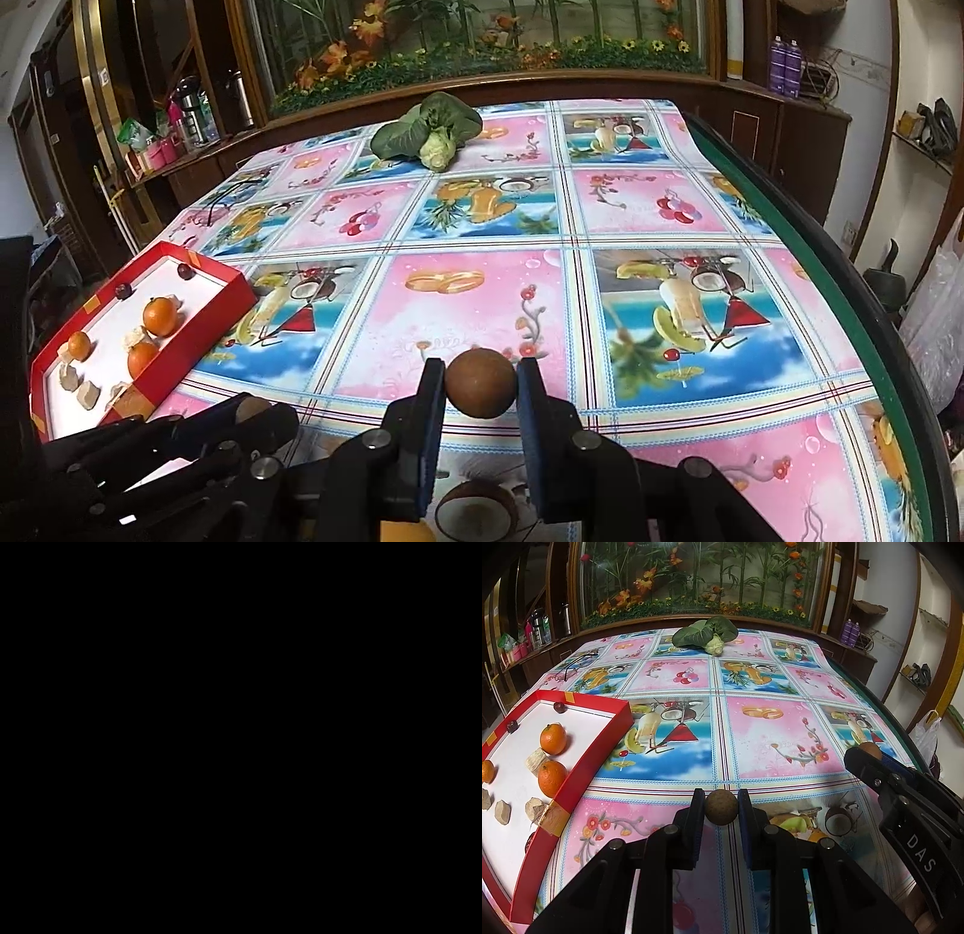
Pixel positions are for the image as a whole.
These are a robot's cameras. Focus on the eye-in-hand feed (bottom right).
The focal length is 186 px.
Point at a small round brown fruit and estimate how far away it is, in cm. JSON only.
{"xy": [722, 807], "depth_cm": 10.2}
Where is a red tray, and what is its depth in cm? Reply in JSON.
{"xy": [608, 735], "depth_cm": 15.2}
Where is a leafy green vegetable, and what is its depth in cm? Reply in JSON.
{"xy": [706, 634], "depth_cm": 33.0}
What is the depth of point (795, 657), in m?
0.414
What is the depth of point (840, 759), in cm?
18.1
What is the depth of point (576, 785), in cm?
11.6
